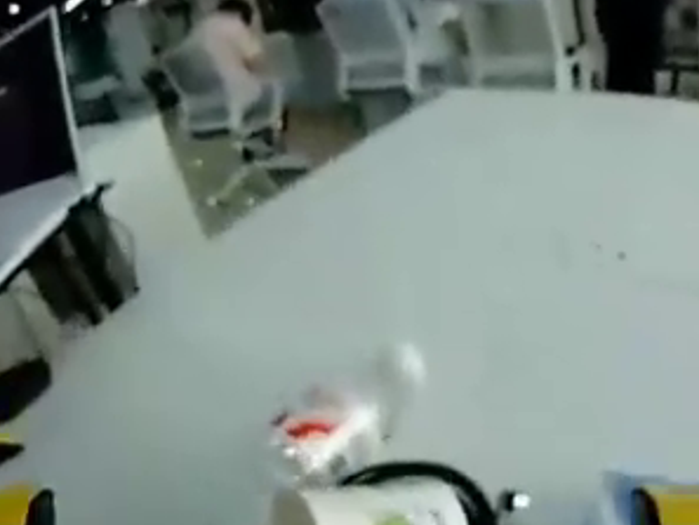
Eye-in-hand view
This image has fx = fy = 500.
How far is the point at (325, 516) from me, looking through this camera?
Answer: 7.6 inches
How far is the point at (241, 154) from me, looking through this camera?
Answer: 110.8 inches
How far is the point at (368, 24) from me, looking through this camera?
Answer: 87.6 inches
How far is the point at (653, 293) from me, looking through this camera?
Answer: 14.7 inches
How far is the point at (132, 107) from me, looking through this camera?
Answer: 174.8 inches
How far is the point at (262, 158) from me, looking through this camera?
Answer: 111.1 inches
